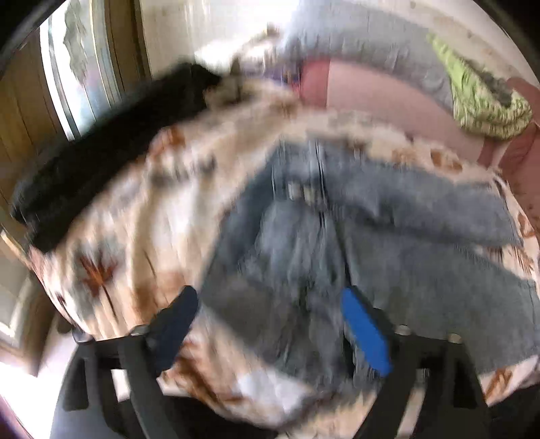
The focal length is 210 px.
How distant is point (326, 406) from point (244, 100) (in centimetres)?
67.3

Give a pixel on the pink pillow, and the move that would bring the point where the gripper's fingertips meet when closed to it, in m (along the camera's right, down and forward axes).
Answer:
[388, 105], offset (0.368, -0.426, 0.340)

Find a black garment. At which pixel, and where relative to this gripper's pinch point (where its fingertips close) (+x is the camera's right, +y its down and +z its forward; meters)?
(111, 152), offset (-0.297, -0.186, 0.157)

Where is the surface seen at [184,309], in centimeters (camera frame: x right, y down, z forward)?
(-4.1, 3.7, 8.8)

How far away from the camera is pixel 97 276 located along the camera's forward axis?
0.19 m

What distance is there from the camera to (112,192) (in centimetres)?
28.8

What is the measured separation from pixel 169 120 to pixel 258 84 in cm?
32.8

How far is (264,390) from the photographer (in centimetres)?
14.5

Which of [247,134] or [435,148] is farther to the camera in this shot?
[435,148]

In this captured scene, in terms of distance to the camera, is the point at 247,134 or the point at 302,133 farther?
the point at 302,133

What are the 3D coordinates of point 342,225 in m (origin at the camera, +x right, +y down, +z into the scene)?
(0.081, -0.007, 0.217)

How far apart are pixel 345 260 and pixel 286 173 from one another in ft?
0.47

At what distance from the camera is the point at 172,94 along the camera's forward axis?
36.8 cm

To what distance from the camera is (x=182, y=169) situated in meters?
0.31

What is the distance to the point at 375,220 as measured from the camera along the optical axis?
234 millimetres

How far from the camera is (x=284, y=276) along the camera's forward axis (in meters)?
0.19

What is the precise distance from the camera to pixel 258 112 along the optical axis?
45.9cm

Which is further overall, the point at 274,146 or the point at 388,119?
the point at 388,119

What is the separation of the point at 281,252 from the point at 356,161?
213 mm
